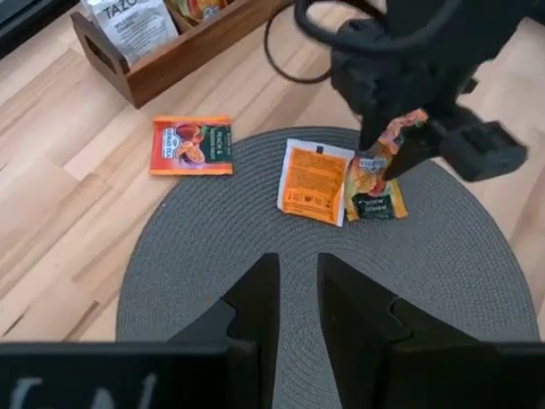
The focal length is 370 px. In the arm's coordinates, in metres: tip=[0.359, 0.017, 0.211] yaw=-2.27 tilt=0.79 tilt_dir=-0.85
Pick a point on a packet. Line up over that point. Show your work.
Packet: at (191, 140)
Where the gripper would land: (240, 338)
Error right in the image ~ -0.055 m
Error up in the image ~ 0.180 m
Image right, in the arm's axes = (cos(yaw), sin(yaw)) = (cos(-2.27), sin(-2.27)) = (-0.644, -0.765)
Image up, in the arm's axes = (-sin(yaw), cos(yaw)) = (0.765, -0.644)
Move = error right * image right + error up * image up = -0.055 * (-0.644, -0.765) + 0.180 * (0.765, -0.644) = (0.173, -0.074) m
New position = tip + move = (0.359, 0.017) + (0.173, -0.074) = (0.532, -0.057) m
Distance to move = sqrt(0.173**2 + (-0.074)**2) = 0.188 m
Lined up to begin with (within 0.02 m)? 0.188 >= 0.02, so no
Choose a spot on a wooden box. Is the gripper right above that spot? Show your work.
Wooden box: at (141, 80)
Where the gripper would land: (240, 338)
Error right in the image ~ -0.103 m
Error up in the image ~ 0.220 m
Image right, in the arm's axes = (cos(yaw), sin(yaw)) = (cos(-2.27), sin(-2.27)) = (-0.644, -0.765)
Image up, in the arm's axes = (-sin(yaw), cos(yaw)) = (0.765, -0.644)
Move = error right * image right + error up * image up = -0.103 * (-0.644, -0.765) + 0.220 * (0.765, -0.644) = (0.235, -0.063) m
New position = tip + move = (0.359, 0.017) + (0.235, -0.063) = (0.594, -0.046) m
Distance to move = sqrt(0.235**2 + (-0.063)**2) = 0.243 m
Lined up (within 0.02 m)? 0.243 >= 0.02, so no
